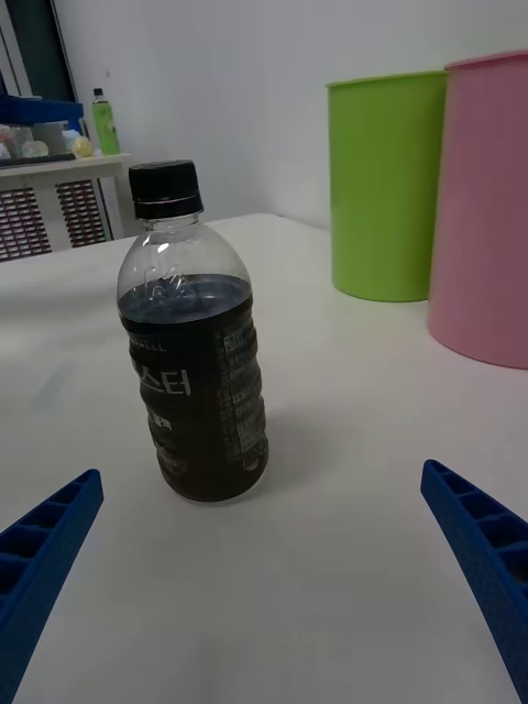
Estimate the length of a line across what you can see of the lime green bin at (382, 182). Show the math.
True size ≈ 21.7 cm
Opposite edges: (387, 76), (387, 301)
Size in pixels = 301 - 76 = 225 px
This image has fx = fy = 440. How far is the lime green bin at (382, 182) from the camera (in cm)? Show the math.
Depth = focal length * true size / size in pixels = 440 * 21.7 / 225 = 42.4 cm
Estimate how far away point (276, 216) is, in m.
0.945
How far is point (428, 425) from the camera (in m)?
0.299
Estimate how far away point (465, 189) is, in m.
0.323
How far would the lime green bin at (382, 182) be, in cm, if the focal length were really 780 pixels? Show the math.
Depth = focal length * true size / size in pixels = 780 * 21.7 / 225 = 75.2 cm
